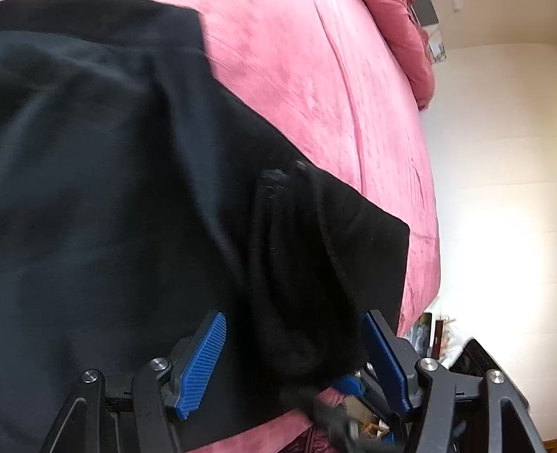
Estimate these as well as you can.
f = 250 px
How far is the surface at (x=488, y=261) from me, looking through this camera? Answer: 4.5 ft.
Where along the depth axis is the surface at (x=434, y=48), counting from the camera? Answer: 4.5 ft.
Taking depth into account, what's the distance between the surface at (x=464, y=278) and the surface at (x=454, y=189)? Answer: 2.2 ft.
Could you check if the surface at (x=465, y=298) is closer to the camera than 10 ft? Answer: Yep.
